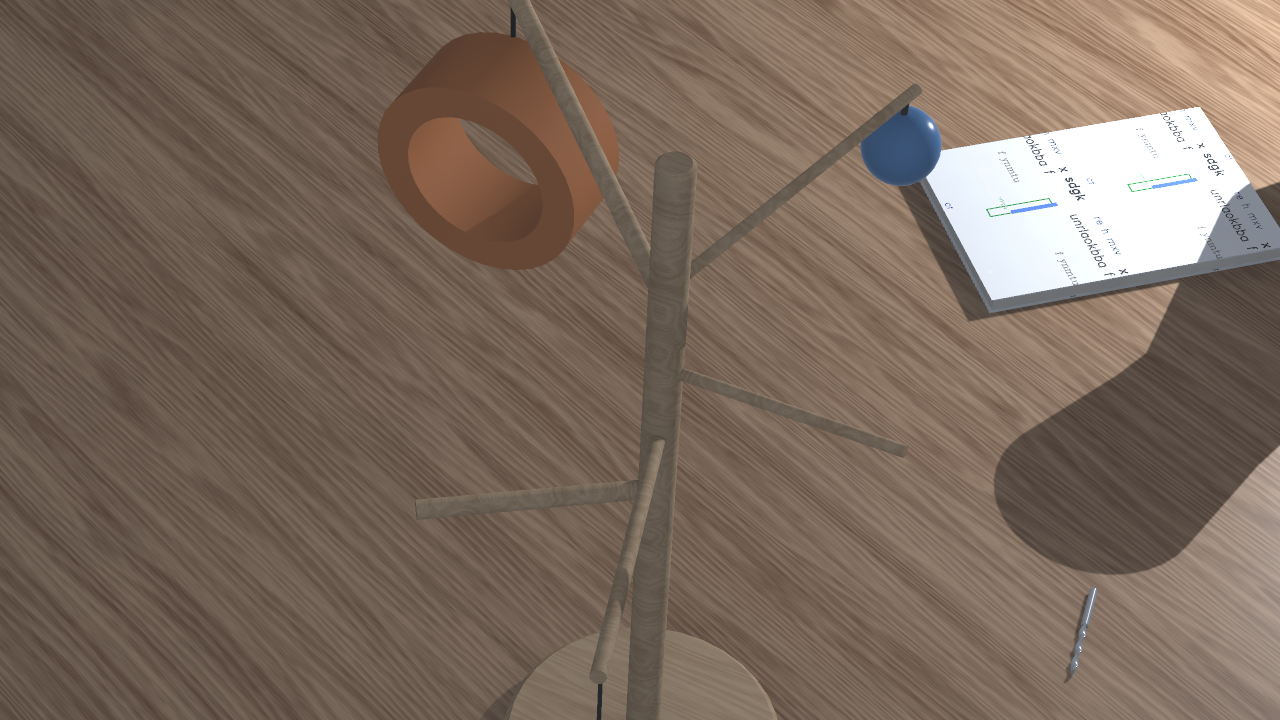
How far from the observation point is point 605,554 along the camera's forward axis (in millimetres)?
1547

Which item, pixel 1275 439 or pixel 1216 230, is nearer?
pixel 1275 439

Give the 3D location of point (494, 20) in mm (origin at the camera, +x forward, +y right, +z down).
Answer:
(1892, -106, -247)

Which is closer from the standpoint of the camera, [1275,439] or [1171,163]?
[1275,439]

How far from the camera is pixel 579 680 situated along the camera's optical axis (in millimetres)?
1464

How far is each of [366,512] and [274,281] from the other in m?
0.21

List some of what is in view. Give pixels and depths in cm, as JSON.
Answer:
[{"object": "ball", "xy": [903, 148], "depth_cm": 126.1}]

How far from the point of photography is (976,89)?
6.093ft

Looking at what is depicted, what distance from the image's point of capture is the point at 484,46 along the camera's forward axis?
127.3cm

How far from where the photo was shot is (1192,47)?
1899 millimetres

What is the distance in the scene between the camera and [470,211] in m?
1.32

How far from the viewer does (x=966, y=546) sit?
5.120 feet

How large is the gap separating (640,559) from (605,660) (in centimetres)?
21.8

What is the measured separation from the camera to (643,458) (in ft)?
4.16

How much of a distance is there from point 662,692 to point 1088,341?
40.9 cm

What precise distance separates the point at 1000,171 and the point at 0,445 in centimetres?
68.9

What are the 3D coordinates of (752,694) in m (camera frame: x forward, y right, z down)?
(1.461, 0.063, 0.188)

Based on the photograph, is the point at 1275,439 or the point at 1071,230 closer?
the point at 1275,439
